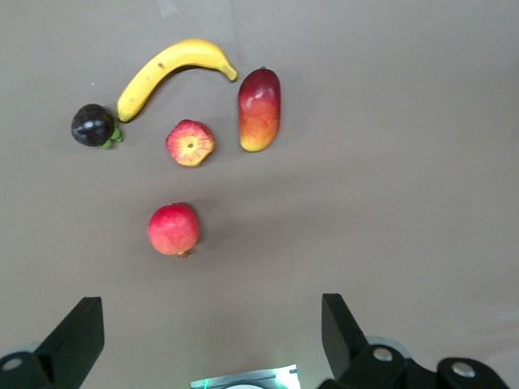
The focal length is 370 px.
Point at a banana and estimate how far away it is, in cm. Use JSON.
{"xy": [190, 53], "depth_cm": 52.5}
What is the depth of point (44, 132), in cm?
58.1
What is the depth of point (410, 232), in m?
0.63
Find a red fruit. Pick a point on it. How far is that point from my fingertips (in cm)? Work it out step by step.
Where the fingertips would meet: pixel (215, 303), depth ≈ 16.4 cm
Red fruit: pixel (172, 225), depth ≈ 55.1 cm
Forward = object depth - fingertip depth = 55.1 - 16.4 = 38.7 cm
Right of the fingertips ≈ -8.7 cm
Down from the fingertips ≈ 3.0 cm
Total distance = √(forward² + right² + down²) = √(38.7² + (-8.7)² + 3.0²) = 39.8 cm
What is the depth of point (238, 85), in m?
0.57
